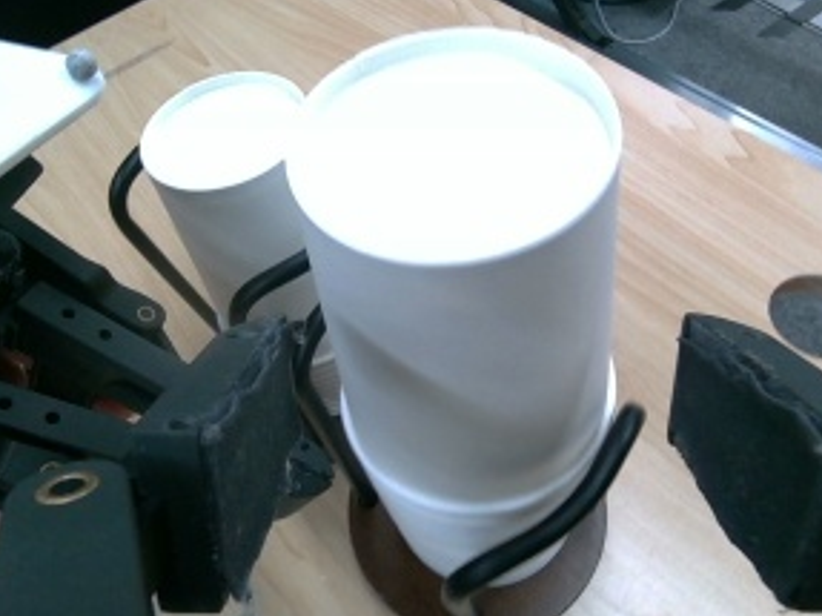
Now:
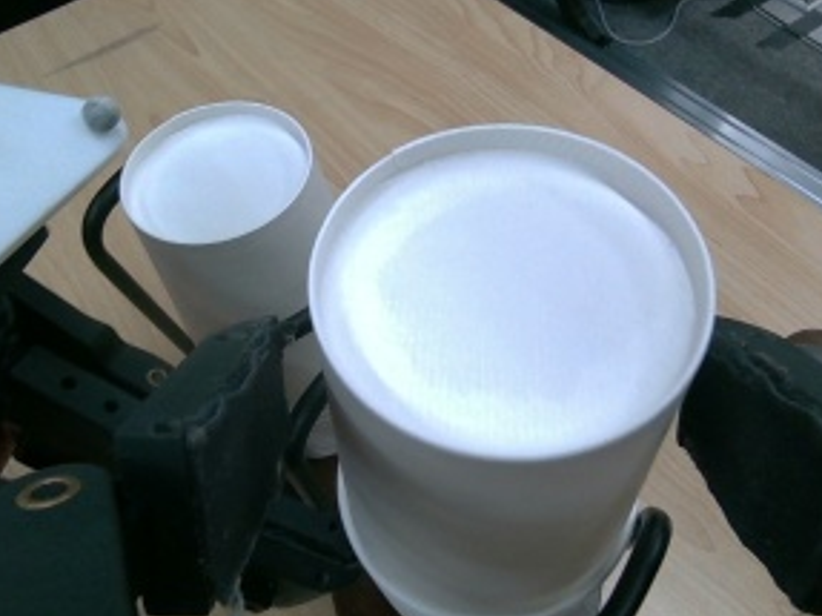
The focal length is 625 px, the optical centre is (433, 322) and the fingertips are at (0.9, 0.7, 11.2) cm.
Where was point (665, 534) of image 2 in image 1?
[638, 419]
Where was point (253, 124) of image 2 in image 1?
[257, 92]
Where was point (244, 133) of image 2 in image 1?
[248, 99]
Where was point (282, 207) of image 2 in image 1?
[280, 156]
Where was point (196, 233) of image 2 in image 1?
[204, 182]
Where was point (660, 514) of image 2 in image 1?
[633, 406]
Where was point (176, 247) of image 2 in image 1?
[186, 194]
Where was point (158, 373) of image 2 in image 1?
[147, 311]
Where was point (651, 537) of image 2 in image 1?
[624, 423]
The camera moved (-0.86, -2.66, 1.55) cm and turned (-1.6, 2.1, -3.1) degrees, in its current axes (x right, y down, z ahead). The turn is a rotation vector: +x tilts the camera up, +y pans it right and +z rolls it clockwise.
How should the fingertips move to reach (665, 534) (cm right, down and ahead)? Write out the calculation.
Match in image 1: (638, 419)
Lens distortion: small
Corrected for the turn = (638, 419) rotated by (1.6, -2.1, 3.1) degrees = (607, 410)
Disparity in y = 410 - 534 = -124 px
Pixels from centre = 410 - 322 = 88 px
Depth = (focal length * move down - pixels from centre * move ahead) / disparity = (625 * (-2.66) - 88 * 1.55) / (-124) = (-1662.5 - 136.4) / (-124) = -1798.9 / (-124) = 14.5 cm
Right of the camera = (x - centre x) * depth / focal length = (665 - 433) * 14.5 / 625 = 5.4 cm
Down from the camera = (y - centre y) * depth / focal length = (534 - 322) * 14.5 / 625 = 4.9 cm
Offset = (right, down, depth) - fingertips = (5.4, 4.9, 14.5) - (0.9, 0.7, 11.2) = (4.5, 4.2, 3.3) cm
If I closed now, would that point be between the fingertips? no
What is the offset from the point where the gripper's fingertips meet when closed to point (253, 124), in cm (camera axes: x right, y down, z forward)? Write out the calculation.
Match in image 1: (257, 92)
Lens distortion: small
Corrected for the turn = (257, 92) rotated by (1.6, -2.1, 3.1) degrees = (243, 59)
Disparity in y = 59 - 124 = -65 px
Pixels from centre = 59 - 322 = -263 px
Depth = (focal length * move down - pixels from centre * move ahead) / disparity = (625 * (-2.66) - (-263) * 1.55) / (-65) = (-1662.5 - (-407.65)) / (-65) = -1254.85 / (-65) = 19.3 cm
Right of the camera = (x - centre x) * depth / focal length = (253 - 433) * 19.3 / 625 = -5.6 cm
Down from the camera = (y - centre y) * depth / focal length = (124 - 322) * 19.3 / 625 = -6.1 cm
Offset = (right, down, depth) - fingertips = (-5.6, -6.1, 19.3) - (0.9, 0.7, 11.2) = (-6.5, -6.8, 8.1) cm
If I closed now, would that point be between the fingertips? no
